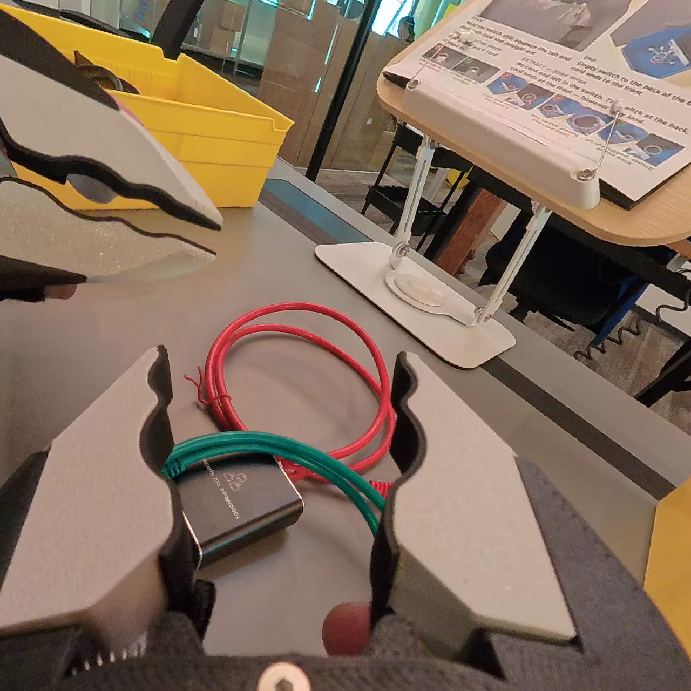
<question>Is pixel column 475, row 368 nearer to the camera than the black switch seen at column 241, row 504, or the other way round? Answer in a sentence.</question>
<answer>For the black switch seen at column 241, row 504 versus pixel column 475, row 368, closer to the camera is the black switch seen at column 241, row 504.</answer>
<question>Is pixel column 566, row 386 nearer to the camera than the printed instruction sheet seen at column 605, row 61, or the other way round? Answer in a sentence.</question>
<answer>For the printed instruction sheet seen at column 605, row 61 versus pixel column 566, row 386, closer to the camera is the printed instruction sheet seen at column 605, row 61.</answer>
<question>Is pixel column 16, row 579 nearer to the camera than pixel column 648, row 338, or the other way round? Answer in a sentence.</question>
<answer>For pixel column 648, row 338 versus pixel column 16, row 579, closer to the camera is pixel column 16, row 579.</answer>
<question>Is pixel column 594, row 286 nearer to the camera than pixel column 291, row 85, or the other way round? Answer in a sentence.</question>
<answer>For pixel column 291, row 85 versus pixel column 594, row 286, closer to the camera is pixel column 594, row 286.</answer>
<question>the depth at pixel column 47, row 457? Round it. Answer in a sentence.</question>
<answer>From the viewpoint of this photo, pixel column 47, row 457 is 0.08 m away.</answer>
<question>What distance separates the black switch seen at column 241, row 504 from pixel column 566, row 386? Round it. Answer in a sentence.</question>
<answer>The vector from the black switch seen at column 241, row 504 to pixel column 566, row 386 has a length of 0.43 m.</answer>
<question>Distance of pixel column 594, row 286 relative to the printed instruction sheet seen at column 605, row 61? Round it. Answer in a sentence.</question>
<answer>The vector from the printed instruction sheet seen at column 605, row 61 to pixel column 594, row 286 has a length of 1.73 m.</answer>
